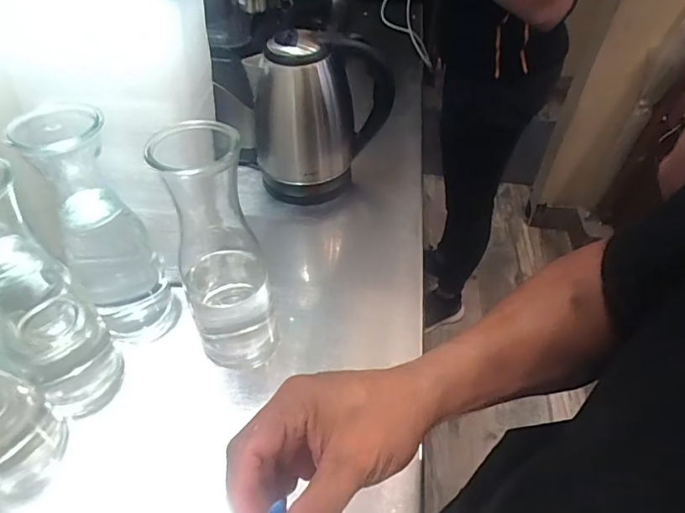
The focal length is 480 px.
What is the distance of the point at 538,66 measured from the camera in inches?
36.63

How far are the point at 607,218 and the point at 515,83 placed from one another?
33.62 inches

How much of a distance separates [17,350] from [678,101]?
1652 mm

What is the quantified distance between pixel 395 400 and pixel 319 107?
53.1 cm

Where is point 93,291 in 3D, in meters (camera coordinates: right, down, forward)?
(-0.291, 0.041, 0.558)

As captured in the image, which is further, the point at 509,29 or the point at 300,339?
the point at 509,29

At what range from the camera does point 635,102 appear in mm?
1443

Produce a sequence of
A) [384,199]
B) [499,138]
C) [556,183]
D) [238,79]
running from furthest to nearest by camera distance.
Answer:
[556,183], [499,138], [384,199], [238,79]

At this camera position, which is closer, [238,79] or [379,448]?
[379,448]

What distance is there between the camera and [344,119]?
0.739 m

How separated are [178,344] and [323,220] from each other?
0.290m

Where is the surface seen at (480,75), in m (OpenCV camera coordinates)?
(0.268, -0.352, 0.926)

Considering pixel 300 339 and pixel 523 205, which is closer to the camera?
pixel 300 339

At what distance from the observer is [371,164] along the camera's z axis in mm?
817

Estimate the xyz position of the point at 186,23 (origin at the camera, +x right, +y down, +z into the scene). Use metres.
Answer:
(-0.149, -0.223, 0.457)

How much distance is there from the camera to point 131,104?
463mm

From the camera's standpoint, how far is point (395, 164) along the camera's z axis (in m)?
0.838

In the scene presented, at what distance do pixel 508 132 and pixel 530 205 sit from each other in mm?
792

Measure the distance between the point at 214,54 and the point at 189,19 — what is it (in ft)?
0.795

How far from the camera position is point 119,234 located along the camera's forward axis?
542 millimetres

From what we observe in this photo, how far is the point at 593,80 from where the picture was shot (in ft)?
4.548

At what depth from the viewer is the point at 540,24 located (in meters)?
0.813

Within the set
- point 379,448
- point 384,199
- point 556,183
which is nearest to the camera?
point 379,448
